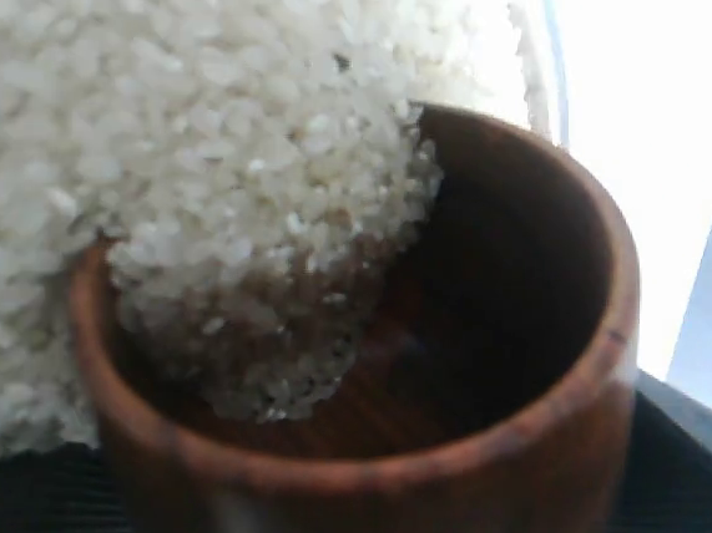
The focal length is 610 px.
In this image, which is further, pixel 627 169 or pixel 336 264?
pixel 627 169

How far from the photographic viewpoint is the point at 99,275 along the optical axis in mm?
84

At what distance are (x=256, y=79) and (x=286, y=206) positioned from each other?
20 mm

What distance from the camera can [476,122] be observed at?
10.4 cm

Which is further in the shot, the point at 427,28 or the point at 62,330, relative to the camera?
the point at 427,28

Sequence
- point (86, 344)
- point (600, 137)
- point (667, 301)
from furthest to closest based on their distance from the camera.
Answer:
1. point (667, 301)
2. point (600, 137)
3. point (86, 344)

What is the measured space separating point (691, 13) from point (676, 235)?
0.125 m

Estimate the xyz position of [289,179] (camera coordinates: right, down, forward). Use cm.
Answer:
(-1.1, -1.4, 9.9)

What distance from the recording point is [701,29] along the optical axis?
1.006 feet

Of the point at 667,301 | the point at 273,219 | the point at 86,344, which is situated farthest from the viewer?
the point at 667,301

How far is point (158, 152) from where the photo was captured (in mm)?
89

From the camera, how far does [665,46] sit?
0.944 ft

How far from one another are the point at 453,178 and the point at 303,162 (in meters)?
0.029

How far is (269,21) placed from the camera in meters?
0.094

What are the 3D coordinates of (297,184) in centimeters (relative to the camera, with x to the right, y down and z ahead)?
(-1.0, -1.3, 10.0)

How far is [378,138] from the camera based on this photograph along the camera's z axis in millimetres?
108

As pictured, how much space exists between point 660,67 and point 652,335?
0.165 metres

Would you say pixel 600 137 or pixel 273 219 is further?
pixel 600 137

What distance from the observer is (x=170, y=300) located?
93 millimetres

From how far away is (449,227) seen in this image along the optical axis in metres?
0.117

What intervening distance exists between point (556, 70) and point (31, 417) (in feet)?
0.507

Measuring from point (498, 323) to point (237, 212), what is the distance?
55 millimetres

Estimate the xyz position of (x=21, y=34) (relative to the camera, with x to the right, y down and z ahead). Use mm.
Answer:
(-43, -30, 79)
